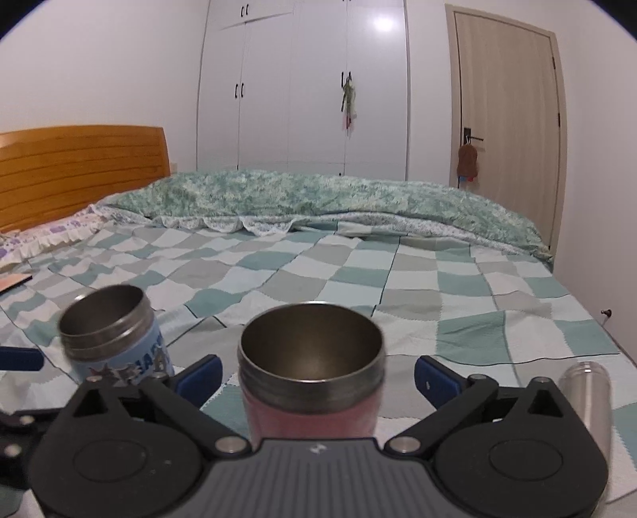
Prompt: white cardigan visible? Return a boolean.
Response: False

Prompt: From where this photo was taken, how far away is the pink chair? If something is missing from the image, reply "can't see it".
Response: can't see it

Prompt: How far is the wooden headboard from where the picture was taken? If something is missing from the image, reply "can't see it".
Response: 1083 millimetres

Prompt: In three-dimensional space, how far apart are the point at <548, 338> and the point at <443, 485>?
Response: 380 millimetres

Prompt: blue cup visible? Return a boolean.
Response: True

